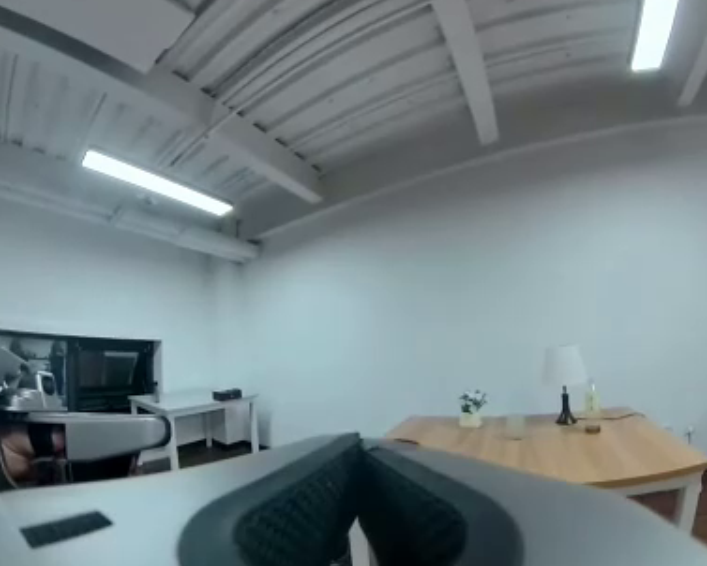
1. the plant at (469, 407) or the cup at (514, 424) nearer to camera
cup
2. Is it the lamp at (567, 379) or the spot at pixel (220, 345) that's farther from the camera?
spot at pixel (220, 345)
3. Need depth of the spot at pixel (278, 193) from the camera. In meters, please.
2.58
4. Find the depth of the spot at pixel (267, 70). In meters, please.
1.28
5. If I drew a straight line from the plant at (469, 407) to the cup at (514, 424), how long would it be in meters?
0.20
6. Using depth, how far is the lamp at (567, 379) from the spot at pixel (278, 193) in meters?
2.57
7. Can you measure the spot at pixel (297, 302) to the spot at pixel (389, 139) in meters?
1.48
